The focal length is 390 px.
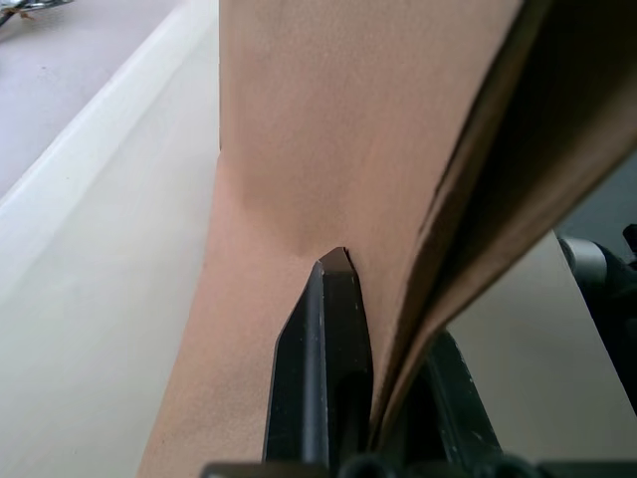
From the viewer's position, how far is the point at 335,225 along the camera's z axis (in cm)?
10.3

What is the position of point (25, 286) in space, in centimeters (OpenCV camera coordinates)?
(-15.7, 2.3, 21.0)

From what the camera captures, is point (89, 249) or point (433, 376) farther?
point (89, 249)

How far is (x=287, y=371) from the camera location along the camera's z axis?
0.06m

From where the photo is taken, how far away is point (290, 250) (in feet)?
0.38

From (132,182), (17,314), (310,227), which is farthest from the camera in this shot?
(132,182)

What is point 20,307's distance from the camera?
0.660 feet

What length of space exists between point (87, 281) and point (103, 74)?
0.23m

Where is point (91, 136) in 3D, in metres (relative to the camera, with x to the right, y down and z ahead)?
(-0.172, -0.081, 0.296)

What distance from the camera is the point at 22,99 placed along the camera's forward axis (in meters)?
0.32

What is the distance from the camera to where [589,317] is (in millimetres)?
220

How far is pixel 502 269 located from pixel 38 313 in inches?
8.72

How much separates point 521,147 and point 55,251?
247 millimetres

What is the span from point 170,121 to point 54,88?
0.12m

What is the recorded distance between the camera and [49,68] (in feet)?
1.16

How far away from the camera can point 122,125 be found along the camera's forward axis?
30.7cm

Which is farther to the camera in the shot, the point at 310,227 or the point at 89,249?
the point at 89,249

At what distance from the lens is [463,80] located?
0.06 meters

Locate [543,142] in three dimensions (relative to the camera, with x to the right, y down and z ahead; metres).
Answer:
(0.035, -0.016, 0.060)

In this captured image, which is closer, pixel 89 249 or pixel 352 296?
pixel 352 296

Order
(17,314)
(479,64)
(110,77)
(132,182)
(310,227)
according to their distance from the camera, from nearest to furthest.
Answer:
(479,64) → (310,227) → (17,314) → (132,182) → (110,77)

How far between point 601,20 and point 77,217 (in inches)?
10.59
